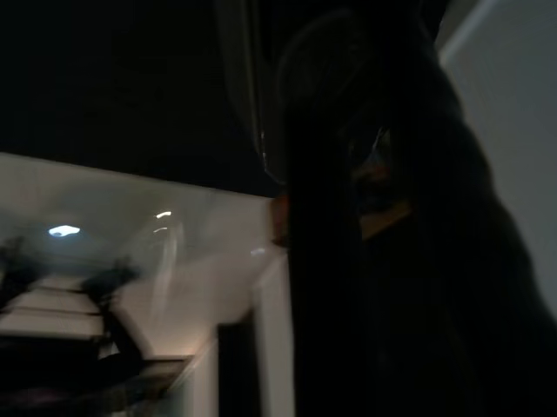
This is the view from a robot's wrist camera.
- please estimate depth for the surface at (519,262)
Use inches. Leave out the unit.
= 1.9
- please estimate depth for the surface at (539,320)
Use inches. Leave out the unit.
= 1.8
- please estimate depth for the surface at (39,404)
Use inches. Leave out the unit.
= 35.8
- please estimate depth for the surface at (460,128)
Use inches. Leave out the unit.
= 2.2
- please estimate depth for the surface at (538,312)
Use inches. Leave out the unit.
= 1.8
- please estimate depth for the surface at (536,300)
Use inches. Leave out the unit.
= 1.9
